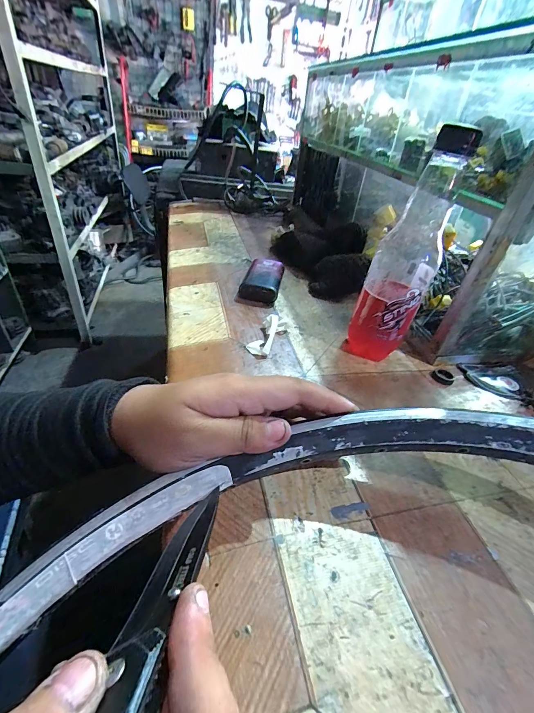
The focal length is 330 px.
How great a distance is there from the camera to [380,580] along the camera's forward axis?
0.175m

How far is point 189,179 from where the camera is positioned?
0.773 m

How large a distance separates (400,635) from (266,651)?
0.213ft

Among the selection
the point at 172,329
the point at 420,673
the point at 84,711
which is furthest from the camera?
the point at 172,329

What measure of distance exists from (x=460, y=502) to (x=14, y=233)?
5.345 feet

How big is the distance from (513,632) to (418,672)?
2.29 inches

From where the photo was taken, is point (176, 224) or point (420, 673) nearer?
point (420, 673)

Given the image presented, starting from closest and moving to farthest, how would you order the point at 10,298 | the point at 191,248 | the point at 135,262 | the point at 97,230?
the point at 191,248 → the point at 10,298 → the point at 97,230 → the point at 135,262

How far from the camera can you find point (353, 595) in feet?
0.551

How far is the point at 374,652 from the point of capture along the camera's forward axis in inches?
5.95

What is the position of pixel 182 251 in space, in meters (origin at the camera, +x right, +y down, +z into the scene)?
(-0.133, -0.165, 0.516)

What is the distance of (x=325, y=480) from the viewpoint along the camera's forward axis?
21.9cm

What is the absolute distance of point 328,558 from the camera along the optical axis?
180 mm

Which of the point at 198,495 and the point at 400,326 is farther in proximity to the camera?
the point at 400,326

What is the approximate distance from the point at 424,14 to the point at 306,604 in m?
0.845

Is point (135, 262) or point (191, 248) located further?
point (135, 262)

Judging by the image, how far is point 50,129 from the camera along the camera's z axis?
1.473m

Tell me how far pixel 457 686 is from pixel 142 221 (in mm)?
2870

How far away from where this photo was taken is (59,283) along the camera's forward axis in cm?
143.7

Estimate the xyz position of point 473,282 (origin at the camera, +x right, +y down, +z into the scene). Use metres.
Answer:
(0.186, -0.066, 0.294)

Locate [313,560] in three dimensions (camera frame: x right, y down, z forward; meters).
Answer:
(0.025, 0.111, 0.178)

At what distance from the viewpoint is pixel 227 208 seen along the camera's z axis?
0.737m

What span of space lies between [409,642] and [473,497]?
0.356 feet
